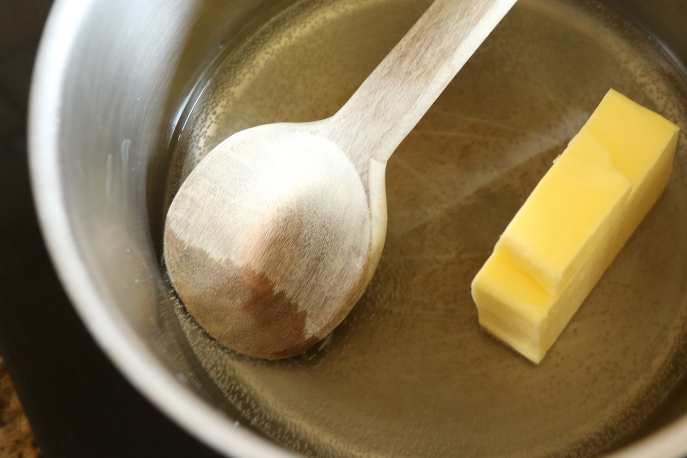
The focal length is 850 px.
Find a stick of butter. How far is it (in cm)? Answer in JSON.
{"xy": [573, 224], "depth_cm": 21.1}
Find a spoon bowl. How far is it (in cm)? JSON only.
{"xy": [275, 239], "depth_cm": 21.9}
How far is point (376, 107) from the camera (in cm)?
22.2
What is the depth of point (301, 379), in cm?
23.1
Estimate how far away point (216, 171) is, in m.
0.224
